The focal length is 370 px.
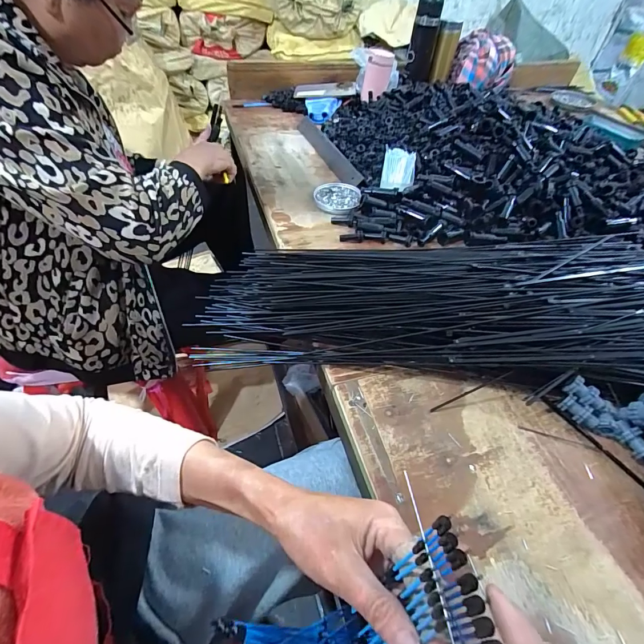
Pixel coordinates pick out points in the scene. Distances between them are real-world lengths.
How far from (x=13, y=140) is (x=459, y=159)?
0.670 m

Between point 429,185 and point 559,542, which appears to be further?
point 429,185

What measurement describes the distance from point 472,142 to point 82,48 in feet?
2.186

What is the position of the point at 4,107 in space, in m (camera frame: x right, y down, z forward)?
(-0.358, -0.242, 0.412)

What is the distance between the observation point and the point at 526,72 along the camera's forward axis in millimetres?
1170

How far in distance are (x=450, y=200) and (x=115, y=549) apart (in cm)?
68.4

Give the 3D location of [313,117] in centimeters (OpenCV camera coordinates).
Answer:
(-2.2, -50.5, 90.5)

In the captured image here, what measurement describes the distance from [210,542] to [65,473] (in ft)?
0.507

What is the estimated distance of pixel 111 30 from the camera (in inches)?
20.58

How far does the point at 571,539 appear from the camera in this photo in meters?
0.326

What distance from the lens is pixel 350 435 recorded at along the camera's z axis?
382mm

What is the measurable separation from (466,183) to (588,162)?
0.920 ft

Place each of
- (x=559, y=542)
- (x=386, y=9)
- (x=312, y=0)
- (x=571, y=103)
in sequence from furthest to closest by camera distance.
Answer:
(x=386, y=9)
(x=312, y=0)
(x=571, y=103)
(x=559, y=542)

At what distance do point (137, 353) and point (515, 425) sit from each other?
2.106 feet

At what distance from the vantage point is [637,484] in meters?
0.361

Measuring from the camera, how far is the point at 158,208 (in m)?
0.502

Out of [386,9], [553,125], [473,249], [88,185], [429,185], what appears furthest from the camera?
[386,9]

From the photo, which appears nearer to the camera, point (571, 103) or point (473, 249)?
point (473, 249)

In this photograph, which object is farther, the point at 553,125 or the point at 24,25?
the point at 553,125

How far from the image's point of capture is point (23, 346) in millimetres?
636

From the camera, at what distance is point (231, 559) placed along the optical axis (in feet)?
1.197

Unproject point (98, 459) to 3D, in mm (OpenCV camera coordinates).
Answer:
(-203, 125, 333)

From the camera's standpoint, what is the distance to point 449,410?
0.406 m
